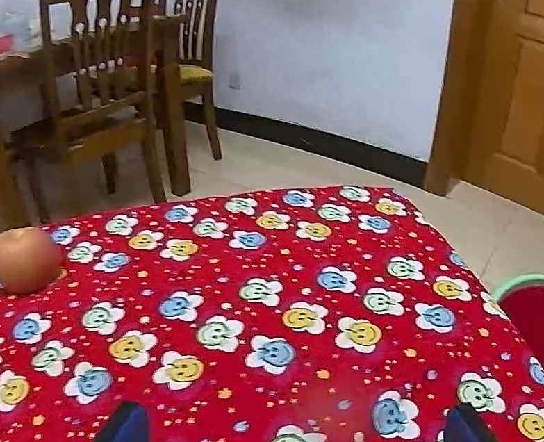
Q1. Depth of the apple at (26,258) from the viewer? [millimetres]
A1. Roughly 370mm from the viewpoint.

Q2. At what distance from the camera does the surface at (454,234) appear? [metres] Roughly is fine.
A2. Somewhere near 1.50m.

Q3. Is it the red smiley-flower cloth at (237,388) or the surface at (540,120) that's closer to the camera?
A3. Pretty sure it's the red smiley-flower cloth at (237,388).

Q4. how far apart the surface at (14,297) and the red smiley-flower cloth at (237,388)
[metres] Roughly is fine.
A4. Roughly 0.26m in a straight line.

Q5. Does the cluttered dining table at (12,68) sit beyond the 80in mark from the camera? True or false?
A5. false

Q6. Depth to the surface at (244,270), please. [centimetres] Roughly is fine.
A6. Estimated at 40cm.

